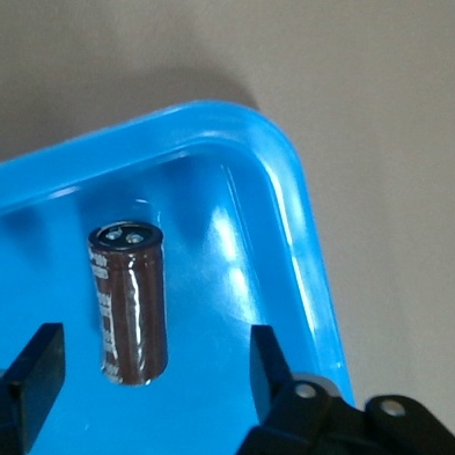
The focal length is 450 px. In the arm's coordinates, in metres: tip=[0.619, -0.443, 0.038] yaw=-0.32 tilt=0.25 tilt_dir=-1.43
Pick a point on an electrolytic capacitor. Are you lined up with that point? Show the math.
Electrolytic capacitor: pixel (126, 296)
Spot straight below the gripper: (154, 334)
Gap right in the picture: about -0.009 m
Gap up in the picture: about 0.019 m
Picture right, in the arm's axes = (cos(yaw), sin(yaw)) = (cos(-0.32), sin(-0.32)) = (0.949, -0.315)
Picture up, in the arm's axes = (-sin(yaw), cos(yaw)) = (0.315, 0.949)
Move = gap right * picture right + gap up * picture up = -0.009 * (0.949, -0.315) + 0.019 * (0.315, 0.949) = (-0.003, 0.021) m
Goal = tip + move = (0.619, -0.443) + (-0.003, 0.021) = (0.616, -0.422) m
Distance to move = sqrt((-0.003)^2 + 0.021^2) = 0.021 m
Lined up (within 0.02 m)? 0.021 >= 0.02, so no
